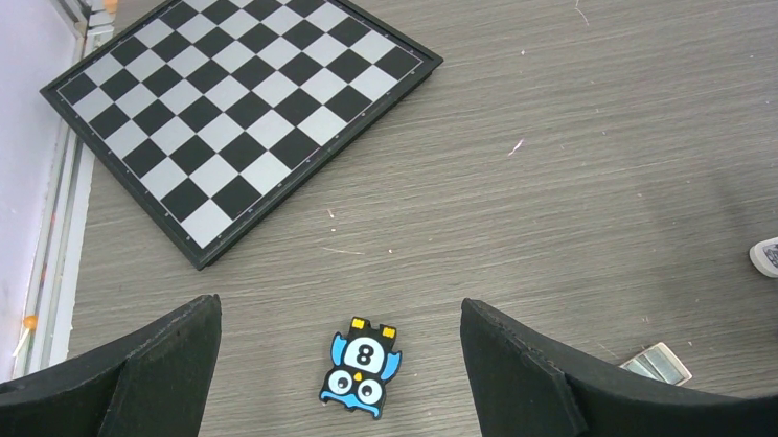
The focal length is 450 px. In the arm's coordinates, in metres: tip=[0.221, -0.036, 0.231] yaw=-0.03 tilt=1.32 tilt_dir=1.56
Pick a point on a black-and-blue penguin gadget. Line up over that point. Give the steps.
Black-and-blue penguin gadget: at (367, 361)
Going straight down, the gripper lands at: (370, 395)
Gap right in the picture ≈ -0.002 m
Gap up in the picture ≈ 0.025 m
Picture right, in the arm's axes = (cos(yaw), sin(yaw)) = (cos(-0.03), sin(-0.03)) = (1.000, -0.030)
Picture up, in the arm's axes = (-sin(yaw), cos(yaw)) = (0.030, 1.000)
Move = gap right · picture right + gap up · picture up = -0.002 · (1.000, -0.030) + 0.025 · (0.030, 1.000) = (-0.001, 0.025) m
Target = tip + move = (0.221, -0.036) + (-0.001, 0.025) = (0.220, -0.011) m
Distance to move = √((-0.001)² + 0.025²) = 0.025 m
Lined up before the move (within 0.02 m)? 0.025 ≥ 0.02, so no
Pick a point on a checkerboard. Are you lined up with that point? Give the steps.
Checkerboard: at (225, 96)
Going straight down, the gripper lands at: (370, 395)
Gap right in the picture ≈ -0.140 m
Gap up in the picture ≈ 0.295 m
Picture right, in the arm's axes = (cos(yaw), sin(yaw)) = (cos(-0.03), sin(-0.03)) = (1.000, -0.030)
Picture up, in the arm's axes = (-sin(yaw), cos(yaw)) = (0.030, 1.000)
Move = gap right · picture right + gap up · picture up = -0.140 · (1.000, -0.030) + 0.295 · (0.030, 1.000) = (-0.131, 0.299) m
Target = tip + move = (0.221, -0.036) + (-0.131, 0.299) = (0.090, 0.263) m
Distance to move = √((-0.131)² + 0.299²) = 0.326 m
Lined up (within 0.02 m)? 0.326 ≥ 0.02, so no
